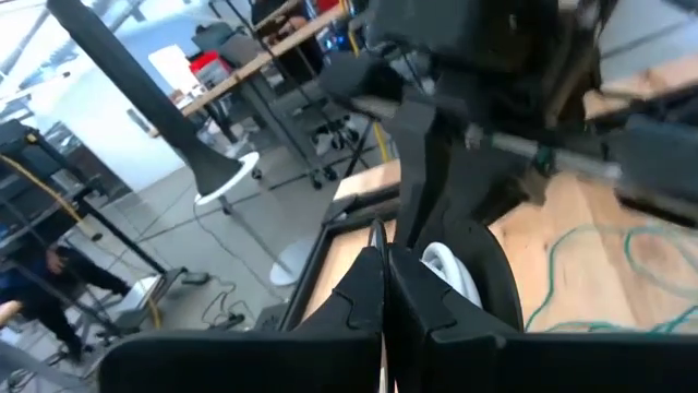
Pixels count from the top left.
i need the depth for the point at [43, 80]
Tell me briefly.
Roughly 4.64 m from the viewpoint.
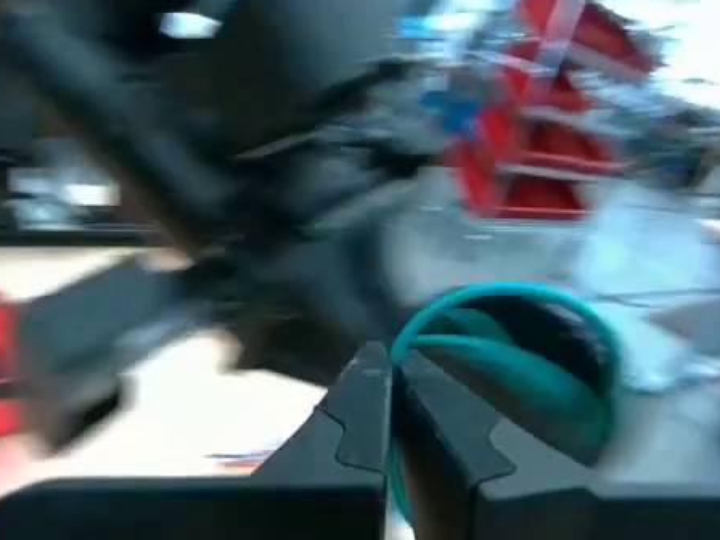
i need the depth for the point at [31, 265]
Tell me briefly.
Roughly 0.51 m from the viewpoint.
